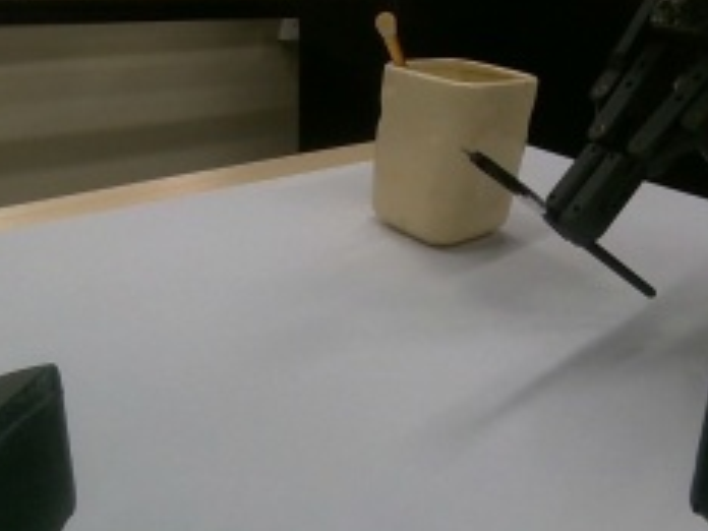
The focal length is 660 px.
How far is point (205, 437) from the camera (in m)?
0.277
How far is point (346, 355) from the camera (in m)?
0.337
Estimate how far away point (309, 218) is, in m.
0.497
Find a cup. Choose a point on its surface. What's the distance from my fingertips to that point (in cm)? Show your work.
Where the fingertips would meet: at (371, 389), depth ≈ 11.4 cm
Cup: at (447, 151), depth ≈ 42.2 cm
Ahead = object depth - fingertip depth = 42.2 - 11.4 = 30.8 cm
Right of the fingertips ≈ 7.4 cm
Down from the fingertips ≈ -13.2 cm
Distance = sqrt(ahead^2 + right^2 + down^2) = sqrt(30.8^2 + 7.4^2 + (-13.2)^2) = 34.3 cm
